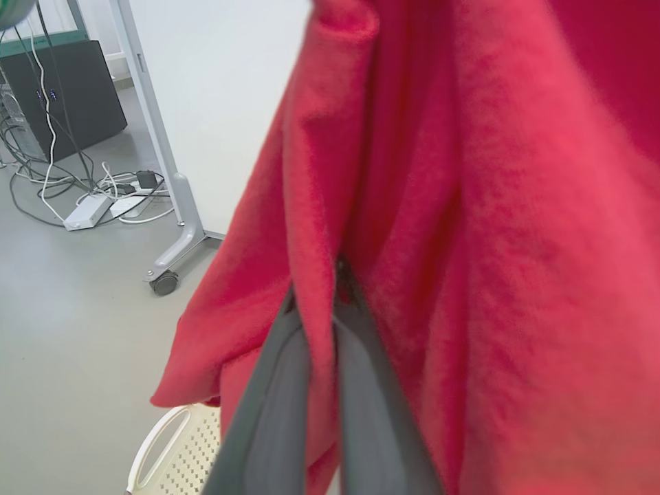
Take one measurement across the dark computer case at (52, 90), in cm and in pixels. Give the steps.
Physical span: about 45.7 cm
Edge pixels: (41, 48), (70, 154)
Span in the image = sqrt((70 - 41)^2 + (154 - 48)^2) = 110 px
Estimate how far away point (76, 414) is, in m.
0.59
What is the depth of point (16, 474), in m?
0.50
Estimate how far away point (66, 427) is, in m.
0.57
